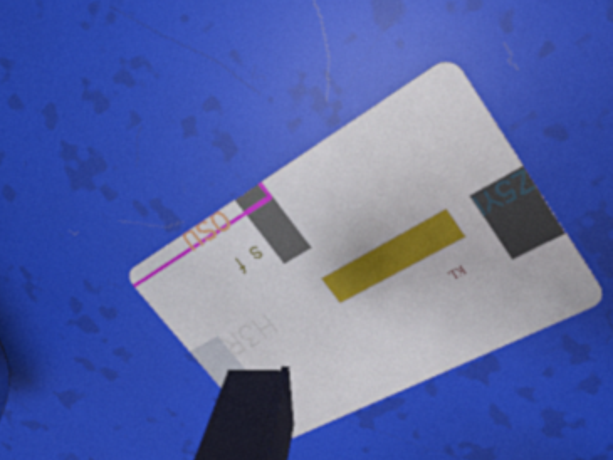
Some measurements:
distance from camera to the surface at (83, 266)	14.2 cm.
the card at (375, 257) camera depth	11.7 cm.
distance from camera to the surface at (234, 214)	12.3 cm.
